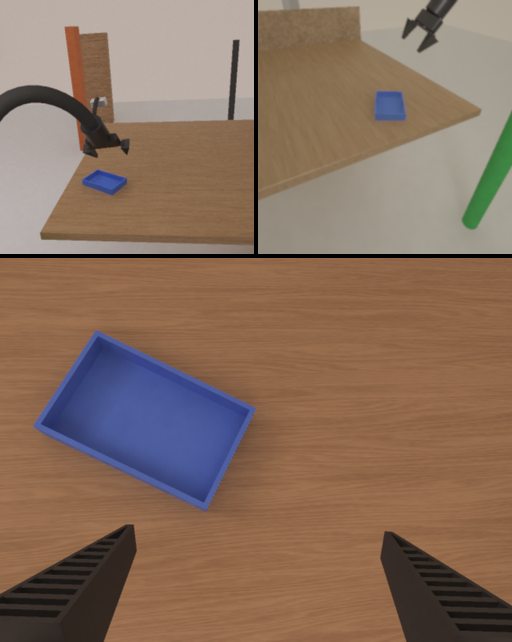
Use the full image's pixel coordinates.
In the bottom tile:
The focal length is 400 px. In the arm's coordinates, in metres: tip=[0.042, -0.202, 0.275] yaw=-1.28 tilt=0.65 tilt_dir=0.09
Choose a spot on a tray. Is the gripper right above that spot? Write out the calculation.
Tray: at (146, 420)
Going straight down, the gripper lands at: (227, 543)
Offset right in the image: about -0.075 m
Offset up in the image: about 0.105 m
Image right, in the arm's axes = (cos(yaw), sin(yaw)) = (cos(-1.28), sin(-1.28)) = (0.287, -0.958)
Image up, in the arm's axes = (-sin(yaw), cos(yaw)) = (0.958, 0.287)
Move = offset right * image right + offset up * image up = -0.075 * (0.287, -0.958) + 0.105 * (0.958, 0.287) = (0.079, 0.102) m
New position = tip + move = (0.042, -0.202) + (0.079, 0.102) = (0.121, -0.100) m
Length of the move = sqrt(0.079^2 + 0.102^2) = 0.129 m
Lined up (within 0.02 m)? 0.129 >= 0.02, so no
